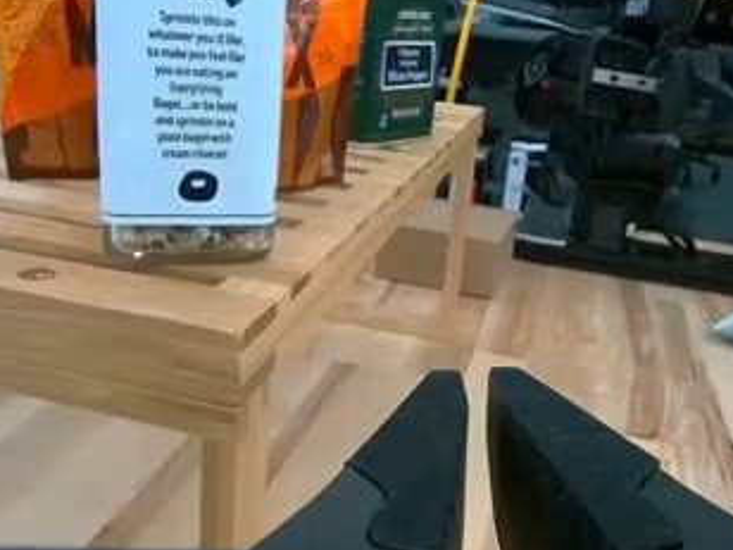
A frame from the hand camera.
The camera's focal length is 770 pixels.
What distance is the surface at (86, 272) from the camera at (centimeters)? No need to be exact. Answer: Depth: 20 cm.
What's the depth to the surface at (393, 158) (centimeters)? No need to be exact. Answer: That's 35 cm.
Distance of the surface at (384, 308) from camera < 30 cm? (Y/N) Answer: N
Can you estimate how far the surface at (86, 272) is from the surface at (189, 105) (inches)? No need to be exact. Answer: Best guess: 2 in.
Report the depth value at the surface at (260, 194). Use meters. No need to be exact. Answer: Estimated at 0.20 m.
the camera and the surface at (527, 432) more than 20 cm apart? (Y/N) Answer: N
